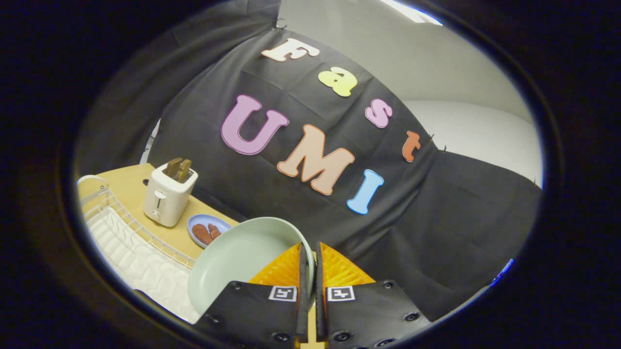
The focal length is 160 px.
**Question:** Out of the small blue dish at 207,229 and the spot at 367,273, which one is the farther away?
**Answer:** spot at 367,273

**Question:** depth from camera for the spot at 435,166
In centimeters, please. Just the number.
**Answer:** 123.9

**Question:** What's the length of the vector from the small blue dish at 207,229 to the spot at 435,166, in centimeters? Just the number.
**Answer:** 182.8

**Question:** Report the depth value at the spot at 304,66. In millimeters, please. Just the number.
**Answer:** 803

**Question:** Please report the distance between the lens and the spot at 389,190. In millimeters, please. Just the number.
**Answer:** 1099

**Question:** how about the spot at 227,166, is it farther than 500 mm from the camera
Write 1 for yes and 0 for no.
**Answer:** 1

